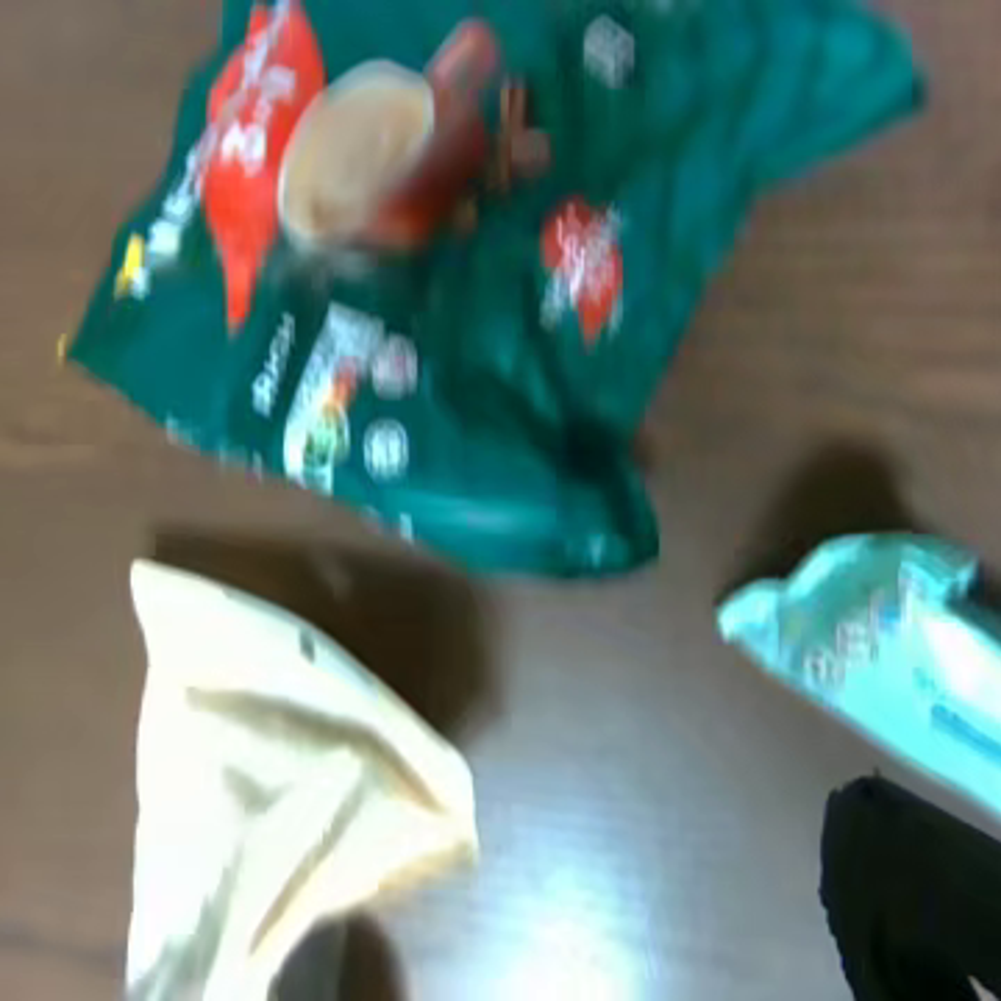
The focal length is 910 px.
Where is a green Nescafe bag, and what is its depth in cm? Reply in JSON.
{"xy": [418, 251], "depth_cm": 24.2}
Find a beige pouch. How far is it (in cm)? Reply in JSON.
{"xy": [307, 810], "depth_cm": 28.6}
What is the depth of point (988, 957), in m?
0.07
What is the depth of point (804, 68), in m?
0.24
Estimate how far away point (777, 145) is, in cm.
25.9
